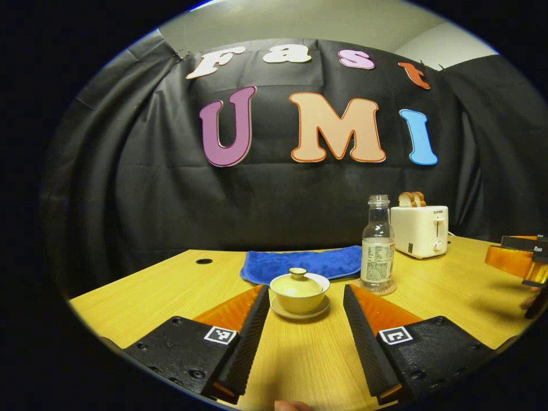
Who is nearer to the camera, the lidded teacup @ <300, 292> or the spot at pixel <413, 90>?
Answer: the lidded teacup @ <300, 292>
Between the spot at pixel <262, 282> and the spot at pixel <312, 71>, what's closest to the camera?
Answer: the spot at pixel <262, 282>
Compute the norm of the vector from the spot at pixel <262, 130> to the lidded teacup @ <300, 292>.
Answer: 0.603 metres
I want to know how far the spot at pixel <174, 258> is from the camera.
Answer: 0.554 metres
